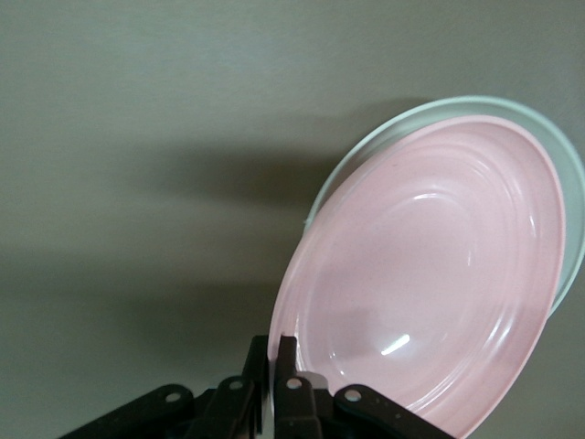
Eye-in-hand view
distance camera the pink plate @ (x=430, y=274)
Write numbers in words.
Nineteen centimetres

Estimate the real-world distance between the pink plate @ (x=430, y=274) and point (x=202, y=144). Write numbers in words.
Fifteen centimetres

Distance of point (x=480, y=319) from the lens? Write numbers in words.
Twenty-one centimetres

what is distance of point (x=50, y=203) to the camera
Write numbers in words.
Twenty-one centimetres

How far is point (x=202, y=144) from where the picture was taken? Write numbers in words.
Twenty-two centimetres

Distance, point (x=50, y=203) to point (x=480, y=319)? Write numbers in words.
Twenty-seven centimetres

